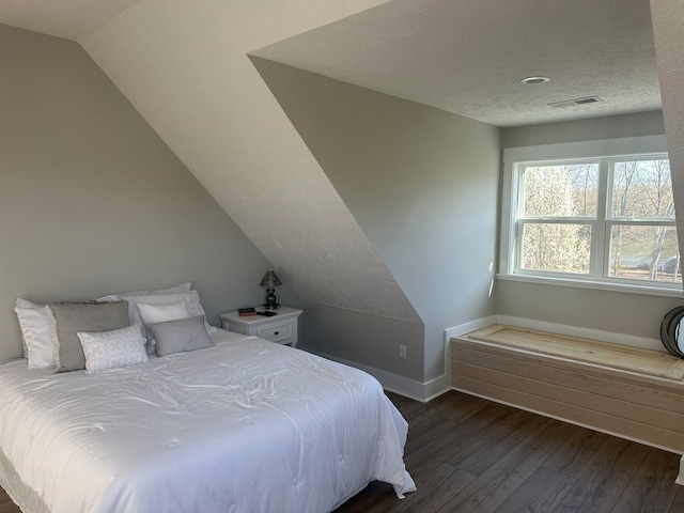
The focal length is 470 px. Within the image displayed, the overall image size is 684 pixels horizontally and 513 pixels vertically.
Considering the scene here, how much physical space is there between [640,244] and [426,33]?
2863mm

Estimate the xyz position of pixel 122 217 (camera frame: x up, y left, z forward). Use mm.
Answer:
(281, 1582, 3408)

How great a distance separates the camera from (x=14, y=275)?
2939 mm

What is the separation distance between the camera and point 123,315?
2992 mm

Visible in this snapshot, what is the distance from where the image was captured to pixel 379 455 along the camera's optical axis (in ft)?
8.30

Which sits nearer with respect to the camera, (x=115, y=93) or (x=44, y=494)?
(x=44, y=494)

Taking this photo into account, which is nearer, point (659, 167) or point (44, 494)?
point (44, 494)

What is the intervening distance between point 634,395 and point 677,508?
783mm

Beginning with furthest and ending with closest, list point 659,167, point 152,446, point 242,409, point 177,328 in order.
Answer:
point 659,167
point 177,328
point 242,409
point 152,446

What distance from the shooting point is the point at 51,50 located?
3.00 metres

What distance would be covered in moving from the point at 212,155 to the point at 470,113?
2.04 m

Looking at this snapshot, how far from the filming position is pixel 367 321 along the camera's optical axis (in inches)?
164

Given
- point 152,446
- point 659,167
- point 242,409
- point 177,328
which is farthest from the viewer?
point 659,167

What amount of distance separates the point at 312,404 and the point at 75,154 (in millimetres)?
2322

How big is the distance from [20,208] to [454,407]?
131 inches

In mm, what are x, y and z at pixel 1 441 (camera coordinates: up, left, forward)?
(-934, 1714, 2383)

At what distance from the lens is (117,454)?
178 cm

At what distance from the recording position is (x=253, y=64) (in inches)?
94.5

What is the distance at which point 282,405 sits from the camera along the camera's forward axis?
2.23m

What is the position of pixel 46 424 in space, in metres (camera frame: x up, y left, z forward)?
(-0.74, 1.30, 2.09)

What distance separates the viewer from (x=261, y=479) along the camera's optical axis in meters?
1.95

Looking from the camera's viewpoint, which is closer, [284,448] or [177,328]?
[284,448]

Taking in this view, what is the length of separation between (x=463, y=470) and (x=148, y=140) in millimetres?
3116
